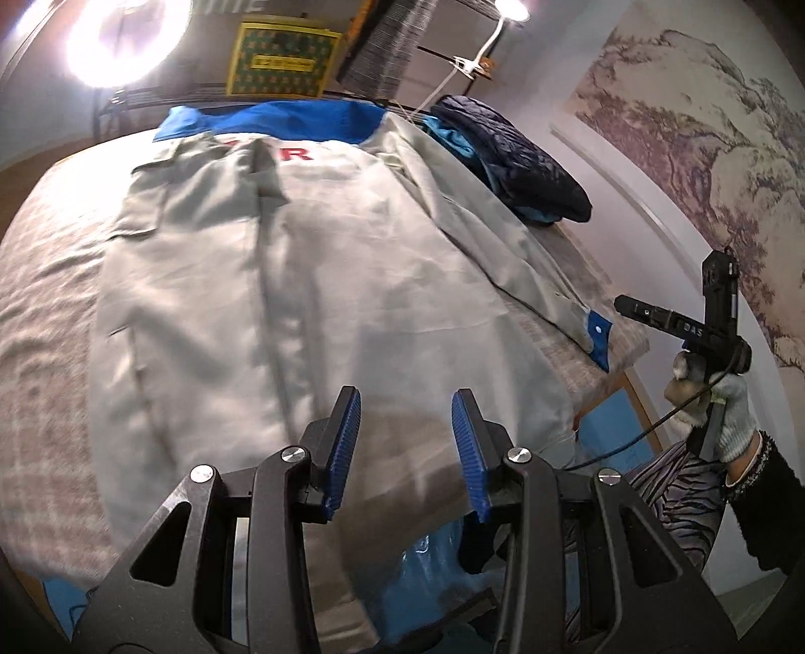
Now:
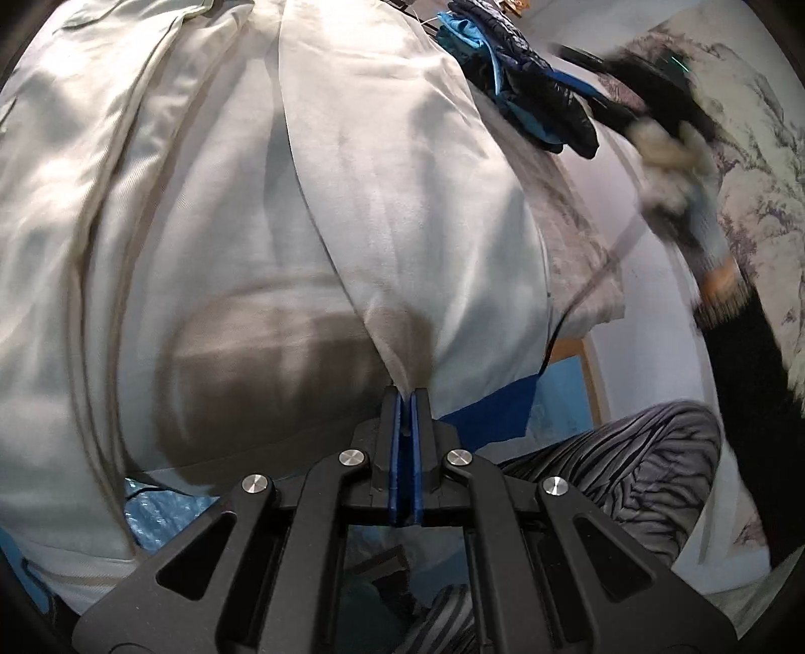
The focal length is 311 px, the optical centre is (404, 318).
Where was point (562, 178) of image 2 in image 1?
[569, 243]
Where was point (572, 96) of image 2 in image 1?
[558, 174]
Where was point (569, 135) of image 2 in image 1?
[564, 210]
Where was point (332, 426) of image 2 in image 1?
[442, 509]
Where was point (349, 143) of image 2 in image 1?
[412, 339]
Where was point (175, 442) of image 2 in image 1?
[369, 537]
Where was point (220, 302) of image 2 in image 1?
[379, 466]
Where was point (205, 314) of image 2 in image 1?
[374, 475]
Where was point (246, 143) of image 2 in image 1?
[354, 363]
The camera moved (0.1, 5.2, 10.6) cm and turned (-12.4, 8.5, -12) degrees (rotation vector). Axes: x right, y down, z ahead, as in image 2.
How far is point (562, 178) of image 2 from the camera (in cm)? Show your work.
Same point in image 1: (569, 243)
Lens distortion: too large to triangulate
Depth by eye ≈ 50.1 cm
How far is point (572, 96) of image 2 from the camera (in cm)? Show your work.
Same point in image 1: (558, 174)
Lens distortion: too large to triangulate
Depth by eye ≈ 34.9 cm
